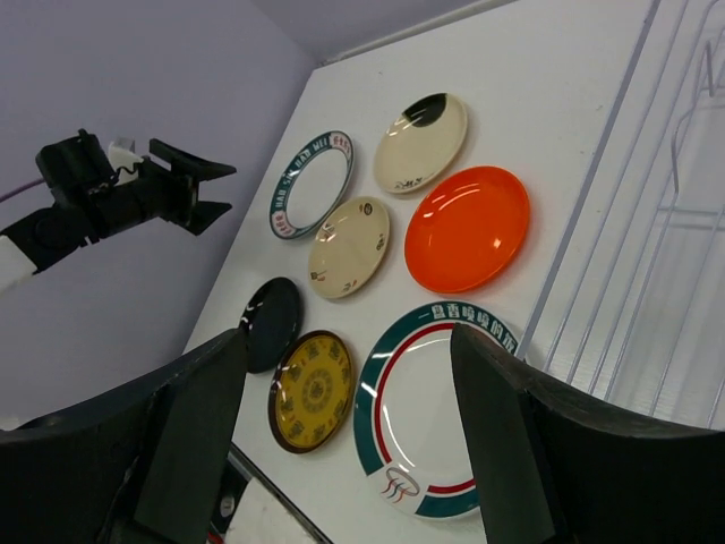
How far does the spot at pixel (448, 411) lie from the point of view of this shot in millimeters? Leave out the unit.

423

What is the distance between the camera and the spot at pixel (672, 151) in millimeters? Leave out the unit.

367

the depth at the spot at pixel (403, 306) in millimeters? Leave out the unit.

517

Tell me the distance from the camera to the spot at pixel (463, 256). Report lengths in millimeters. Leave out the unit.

479

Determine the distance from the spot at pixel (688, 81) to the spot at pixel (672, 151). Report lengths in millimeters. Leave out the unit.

78

